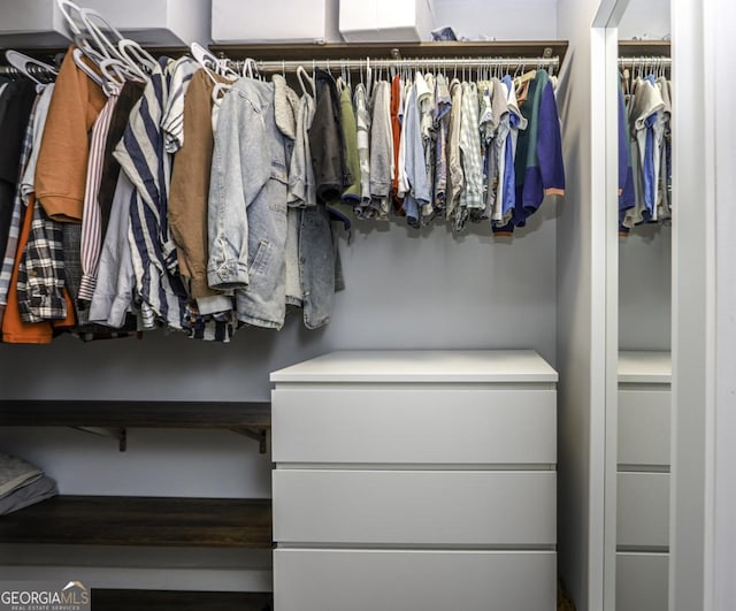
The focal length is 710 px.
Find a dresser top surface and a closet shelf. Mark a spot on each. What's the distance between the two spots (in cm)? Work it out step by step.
Dresser top surface: at (422, 366), depth ≈ 208.0 cm
Closet shelf: at (389, 51), depth ≈ 218.5 cm
Offset across the image ≈ 96.8 cm
Depth offset = 218.5 − 208.0 = 10.5 cm
Distance = √(offset across the image² + depth offset²) = √(96.8² + 10.5²) = 97.4 cm
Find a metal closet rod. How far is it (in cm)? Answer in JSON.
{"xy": [401, 62], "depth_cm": 218.3}
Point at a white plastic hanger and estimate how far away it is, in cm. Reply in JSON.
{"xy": [100, 33], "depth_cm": 199.7}
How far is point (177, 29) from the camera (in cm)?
211.4
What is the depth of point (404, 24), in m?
2.087
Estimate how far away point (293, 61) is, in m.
2.205
